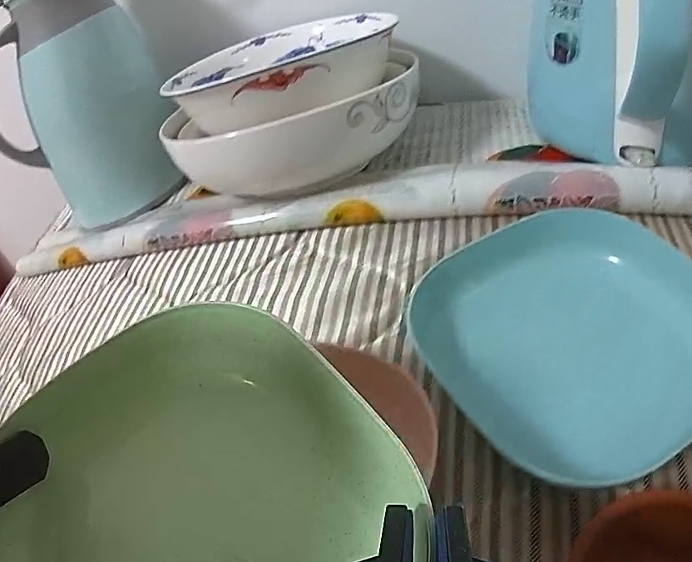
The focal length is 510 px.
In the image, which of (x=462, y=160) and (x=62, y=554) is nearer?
(x=62, y=554)

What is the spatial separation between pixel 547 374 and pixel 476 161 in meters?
0.171

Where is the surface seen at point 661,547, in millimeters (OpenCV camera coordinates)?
(108, 89, 135)

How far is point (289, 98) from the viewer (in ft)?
0.999

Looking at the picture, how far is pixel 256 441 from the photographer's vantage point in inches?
6.14

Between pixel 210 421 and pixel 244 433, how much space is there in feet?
0.043

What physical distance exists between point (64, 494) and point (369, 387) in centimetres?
12.4

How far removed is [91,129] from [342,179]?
0.717 feet

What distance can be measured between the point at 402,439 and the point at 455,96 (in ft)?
1.211

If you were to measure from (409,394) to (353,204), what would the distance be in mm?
160

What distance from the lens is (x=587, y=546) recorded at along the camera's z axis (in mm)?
134

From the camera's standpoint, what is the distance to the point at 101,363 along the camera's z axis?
160mm

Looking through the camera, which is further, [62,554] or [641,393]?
[641,393]

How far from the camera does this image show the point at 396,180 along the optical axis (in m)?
0.319

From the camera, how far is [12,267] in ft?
2.251

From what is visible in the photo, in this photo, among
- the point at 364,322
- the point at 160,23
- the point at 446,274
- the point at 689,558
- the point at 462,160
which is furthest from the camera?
the point at 160,23

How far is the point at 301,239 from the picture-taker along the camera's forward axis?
1.101 feet

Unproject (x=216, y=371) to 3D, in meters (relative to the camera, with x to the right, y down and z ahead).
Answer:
(-0.044, 0.029, 0.169)

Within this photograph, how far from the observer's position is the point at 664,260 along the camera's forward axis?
220 mm

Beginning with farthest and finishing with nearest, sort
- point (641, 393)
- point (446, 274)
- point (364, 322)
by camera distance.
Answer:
point (364, 322)
point (446, 274)
point (641, 393)

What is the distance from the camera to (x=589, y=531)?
137mm

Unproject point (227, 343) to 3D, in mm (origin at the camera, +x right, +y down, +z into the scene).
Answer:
(-39, 20, 167)

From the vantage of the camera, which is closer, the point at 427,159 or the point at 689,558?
the point at 689,558
